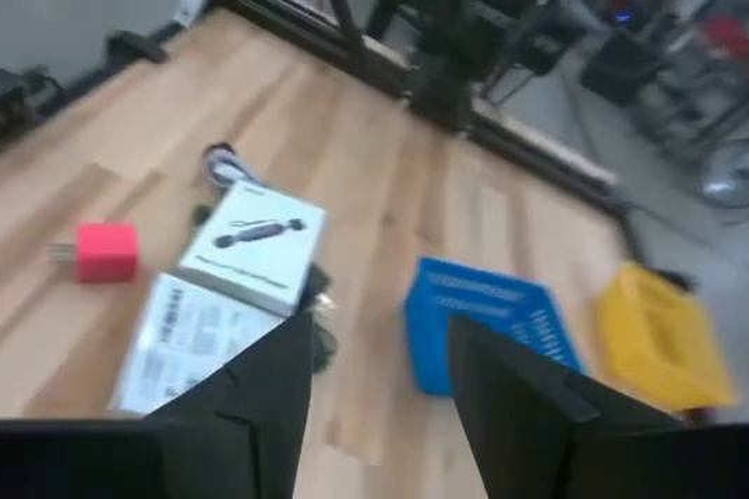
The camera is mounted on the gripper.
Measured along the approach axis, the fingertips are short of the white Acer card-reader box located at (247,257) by 21.8 centimeters.
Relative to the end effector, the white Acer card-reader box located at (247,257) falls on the left.
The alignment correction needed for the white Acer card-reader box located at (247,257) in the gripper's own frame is 7.7 centimeters to the left and 6.7 centimeters down.
